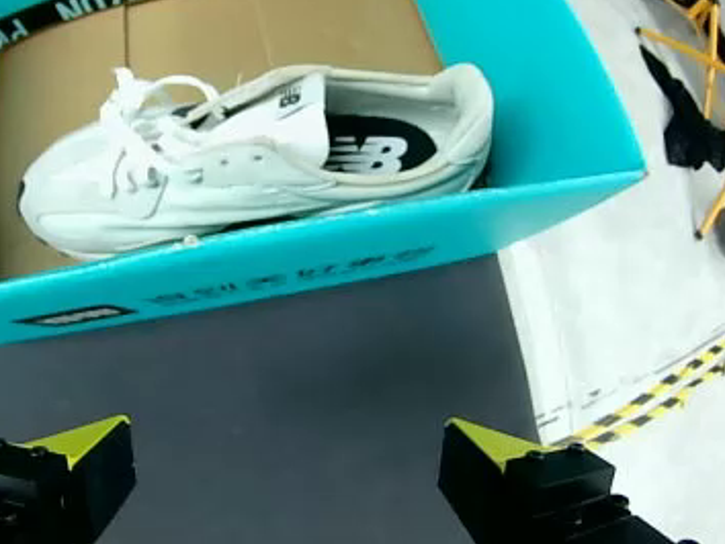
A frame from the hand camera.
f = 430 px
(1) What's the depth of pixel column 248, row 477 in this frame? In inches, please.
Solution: 10.2 in.
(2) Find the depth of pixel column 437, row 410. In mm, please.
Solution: 290 mm.
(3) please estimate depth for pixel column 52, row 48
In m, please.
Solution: 0.270 m.
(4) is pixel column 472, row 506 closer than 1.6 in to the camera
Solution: No.
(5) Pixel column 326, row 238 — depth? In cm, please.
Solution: 14.7 cm.
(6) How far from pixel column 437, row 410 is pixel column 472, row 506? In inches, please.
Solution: 8.2 in.
